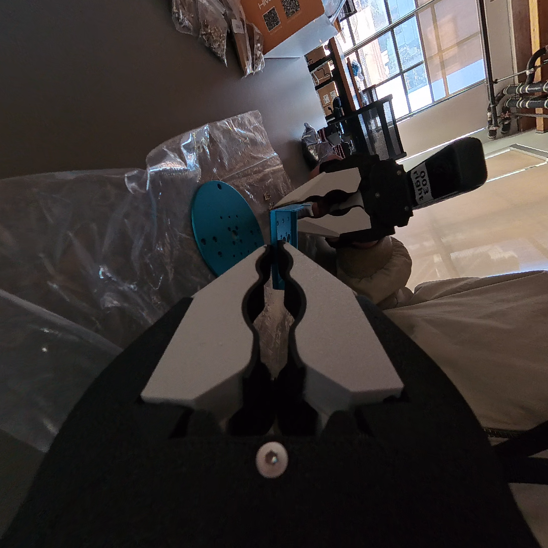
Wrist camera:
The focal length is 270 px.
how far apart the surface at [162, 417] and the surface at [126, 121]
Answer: It's about 0.141 metres.
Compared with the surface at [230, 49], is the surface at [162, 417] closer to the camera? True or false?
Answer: True
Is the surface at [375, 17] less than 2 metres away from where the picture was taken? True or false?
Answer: False
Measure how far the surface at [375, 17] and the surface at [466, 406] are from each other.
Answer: 6.904 metres or so.
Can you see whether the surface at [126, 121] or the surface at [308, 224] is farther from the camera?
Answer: My answer is the surface at [308, 224].
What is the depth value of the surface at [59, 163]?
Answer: About 0.104 metres from the camera.
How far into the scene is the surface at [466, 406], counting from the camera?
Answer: Depth: 0.062 metres.
